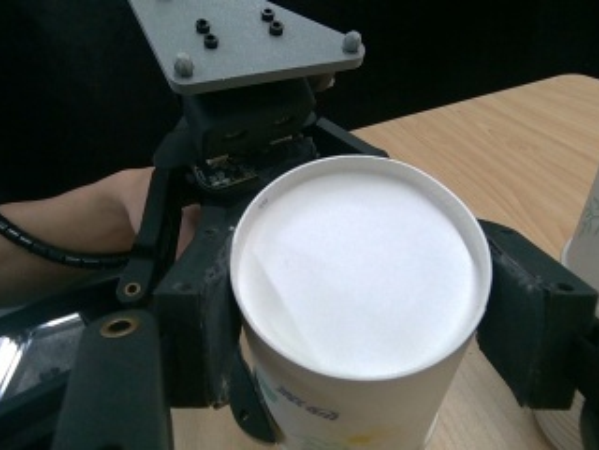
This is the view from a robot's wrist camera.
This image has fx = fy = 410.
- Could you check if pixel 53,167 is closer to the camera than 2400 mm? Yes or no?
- Yes
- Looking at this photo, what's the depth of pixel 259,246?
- Approximately 87 mm
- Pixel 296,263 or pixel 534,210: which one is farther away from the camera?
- Pixel 534,210
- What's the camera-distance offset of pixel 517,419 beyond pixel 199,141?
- Approximately 63 mm
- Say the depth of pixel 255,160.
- Approximately 167 mm
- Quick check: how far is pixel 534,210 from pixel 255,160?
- Approximately 289 mm
